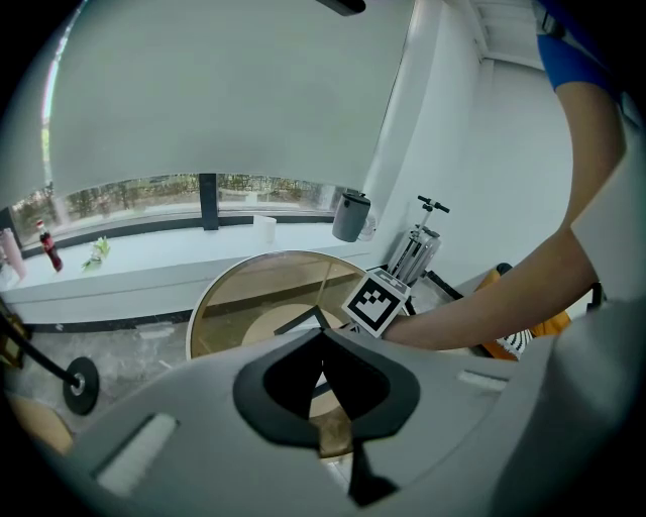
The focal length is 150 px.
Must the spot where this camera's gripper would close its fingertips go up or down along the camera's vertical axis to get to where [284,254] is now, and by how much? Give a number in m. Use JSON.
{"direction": "up", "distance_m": 0.054}

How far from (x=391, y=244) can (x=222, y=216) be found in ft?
4.240

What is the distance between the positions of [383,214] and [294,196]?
2.068 feet

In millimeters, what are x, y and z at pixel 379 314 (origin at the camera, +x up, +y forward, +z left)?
(-77, 184, -73)

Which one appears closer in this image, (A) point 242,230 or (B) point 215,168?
(B) point 215,168

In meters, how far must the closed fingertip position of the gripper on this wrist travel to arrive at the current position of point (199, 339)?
0.363

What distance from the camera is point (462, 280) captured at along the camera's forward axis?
1.367m

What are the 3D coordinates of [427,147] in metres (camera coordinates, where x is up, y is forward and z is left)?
(0.751, 0.809, -0.729)

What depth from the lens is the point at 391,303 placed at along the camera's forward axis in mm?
181

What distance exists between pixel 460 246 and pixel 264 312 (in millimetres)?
1933

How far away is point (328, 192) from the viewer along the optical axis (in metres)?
1.147

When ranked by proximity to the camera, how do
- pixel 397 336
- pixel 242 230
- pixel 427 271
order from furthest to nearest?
pixel 427 271 → pixel 242 230 → pixel 397 336

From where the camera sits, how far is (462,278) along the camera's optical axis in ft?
4.473

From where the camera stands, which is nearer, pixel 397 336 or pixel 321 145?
pixel 397 336

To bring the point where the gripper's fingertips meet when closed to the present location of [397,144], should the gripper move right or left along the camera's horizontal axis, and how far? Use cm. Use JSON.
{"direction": "right", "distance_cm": 46.1}

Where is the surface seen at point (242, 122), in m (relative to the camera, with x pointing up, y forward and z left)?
(0.556, 0.473, 0.337)

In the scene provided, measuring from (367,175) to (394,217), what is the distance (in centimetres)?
36.6

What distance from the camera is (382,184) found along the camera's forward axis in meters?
0.937

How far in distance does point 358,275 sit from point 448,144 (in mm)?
1417

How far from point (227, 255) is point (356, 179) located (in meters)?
0.897

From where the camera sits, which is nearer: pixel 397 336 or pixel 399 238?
pixel 397 336

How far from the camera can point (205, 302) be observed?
0.334 metres

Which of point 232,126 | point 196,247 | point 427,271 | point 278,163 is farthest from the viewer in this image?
point 427,271

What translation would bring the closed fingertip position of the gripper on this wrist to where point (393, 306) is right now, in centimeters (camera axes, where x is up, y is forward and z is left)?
(-1.2, 6.9, -8.1)

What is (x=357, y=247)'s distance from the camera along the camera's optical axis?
1036 millimetres

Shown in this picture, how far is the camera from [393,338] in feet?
0.631

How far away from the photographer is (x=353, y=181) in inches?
37.39
